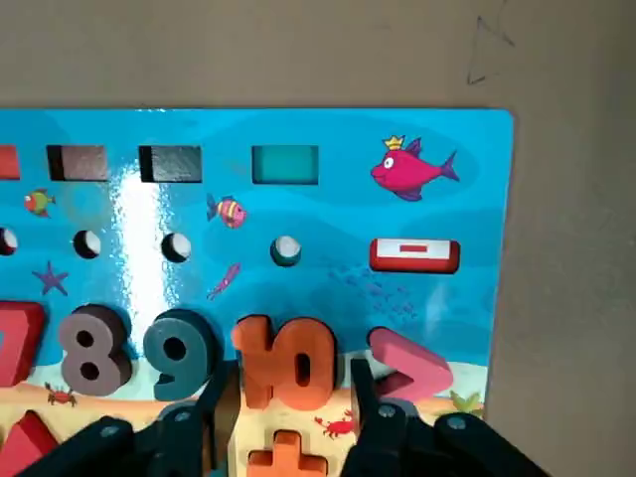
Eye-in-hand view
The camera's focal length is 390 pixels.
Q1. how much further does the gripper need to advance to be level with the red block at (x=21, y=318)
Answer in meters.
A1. 0.007 meters.

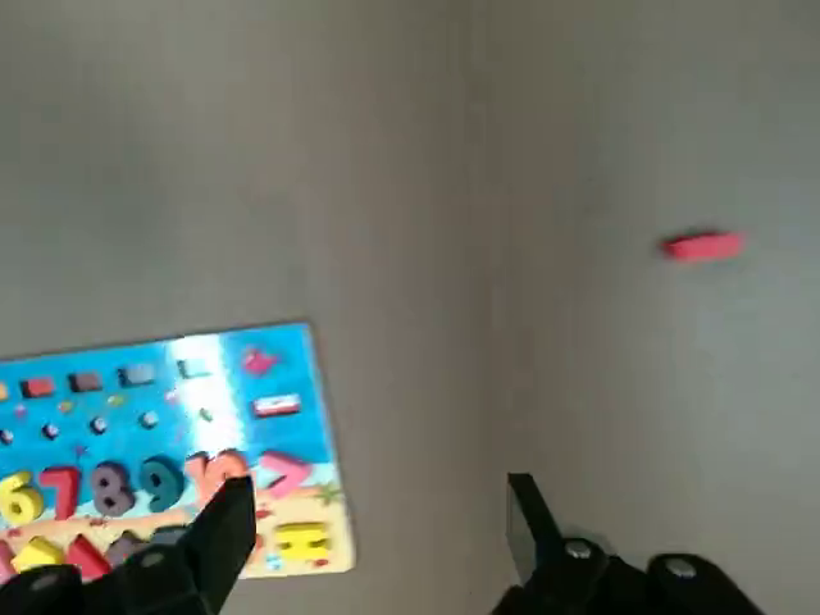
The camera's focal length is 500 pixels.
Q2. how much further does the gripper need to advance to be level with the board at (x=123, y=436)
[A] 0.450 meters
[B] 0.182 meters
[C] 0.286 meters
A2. [B] 0.182 meters

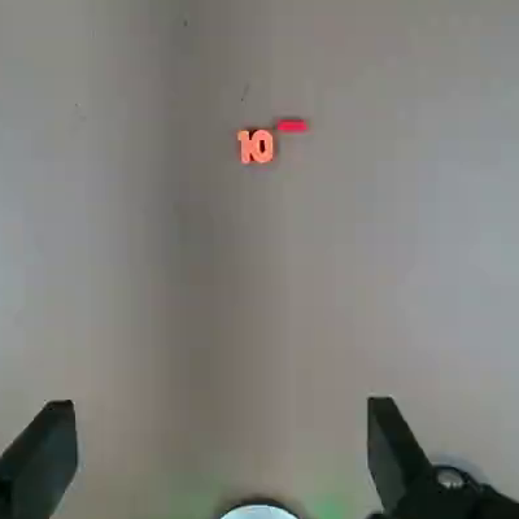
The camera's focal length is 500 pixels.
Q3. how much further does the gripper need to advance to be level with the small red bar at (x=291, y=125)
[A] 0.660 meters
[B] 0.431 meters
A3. [B] 0.431 meters

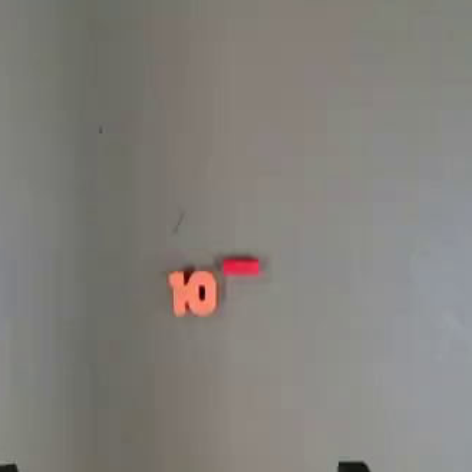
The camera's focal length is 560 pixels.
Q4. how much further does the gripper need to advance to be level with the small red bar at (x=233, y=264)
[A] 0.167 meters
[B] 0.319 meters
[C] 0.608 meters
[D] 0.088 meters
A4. [B] 0.319 meters

